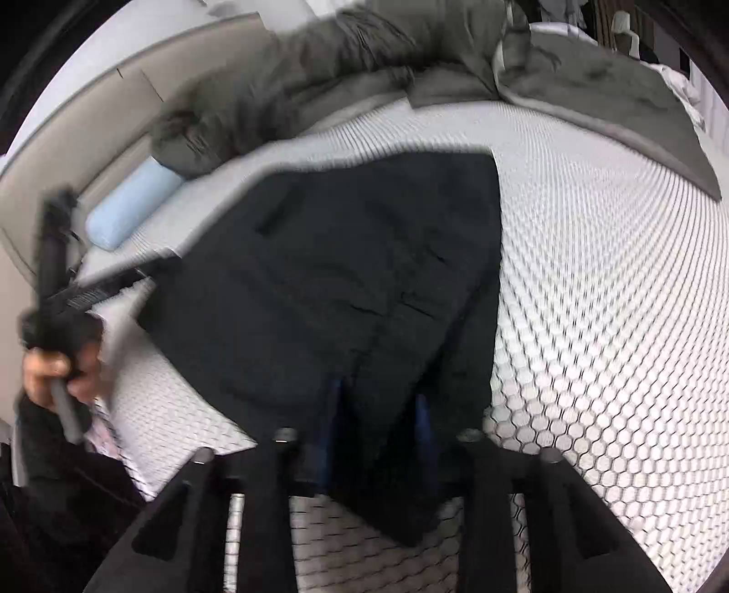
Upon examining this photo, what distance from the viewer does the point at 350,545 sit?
10.6 cm

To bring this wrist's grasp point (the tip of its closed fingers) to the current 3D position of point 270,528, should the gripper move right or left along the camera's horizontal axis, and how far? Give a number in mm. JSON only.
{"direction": "left", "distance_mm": 23}

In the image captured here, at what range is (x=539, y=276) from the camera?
0.563ft

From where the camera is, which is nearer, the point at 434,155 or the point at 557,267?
the point at 557,267

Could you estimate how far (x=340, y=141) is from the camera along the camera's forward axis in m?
0.458

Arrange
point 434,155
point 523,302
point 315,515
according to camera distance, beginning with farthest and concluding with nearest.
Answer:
1. point 434,155
2. point 523,302
3. point 315,515

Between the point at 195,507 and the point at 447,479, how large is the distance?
0.067 m

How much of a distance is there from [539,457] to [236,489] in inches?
3.47

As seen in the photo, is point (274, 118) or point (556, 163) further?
point (274, 118)

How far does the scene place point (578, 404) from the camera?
0.119 meters

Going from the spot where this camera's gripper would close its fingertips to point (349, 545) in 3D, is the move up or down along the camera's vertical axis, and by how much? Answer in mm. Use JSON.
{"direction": "down", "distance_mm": 81}

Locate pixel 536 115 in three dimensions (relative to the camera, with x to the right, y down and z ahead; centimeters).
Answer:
(29.5, -35.8, 34.9)

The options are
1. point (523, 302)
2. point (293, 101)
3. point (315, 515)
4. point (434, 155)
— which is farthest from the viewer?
point (293, 101)

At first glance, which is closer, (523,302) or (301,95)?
(523,302)

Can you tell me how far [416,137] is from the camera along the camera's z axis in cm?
38.2

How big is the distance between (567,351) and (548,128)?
1.326 feet

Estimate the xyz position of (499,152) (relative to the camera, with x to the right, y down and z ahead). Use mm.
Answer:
(162, -208, 294)

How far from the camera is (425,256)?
0.180 meters

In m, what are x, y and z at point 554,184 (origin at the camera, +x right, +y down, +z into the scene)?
(0.190, -0.136, 0.228)

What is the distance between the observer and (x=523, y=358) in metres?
0.144

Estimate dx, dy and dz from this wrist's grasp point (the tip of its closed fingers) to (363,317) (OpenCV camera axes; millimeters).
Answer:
(-7, -34, 28)

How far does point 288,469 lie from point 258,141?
2.347 ft

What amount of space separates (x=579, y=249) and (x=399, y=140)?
1.104ft

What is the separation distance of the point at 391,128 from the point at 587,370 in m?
0.481

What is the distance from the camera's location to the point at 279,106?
1.560 feet

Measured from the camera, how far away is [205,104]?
540 mm

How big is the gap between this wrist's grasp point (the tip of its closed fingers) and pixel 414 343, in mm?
32
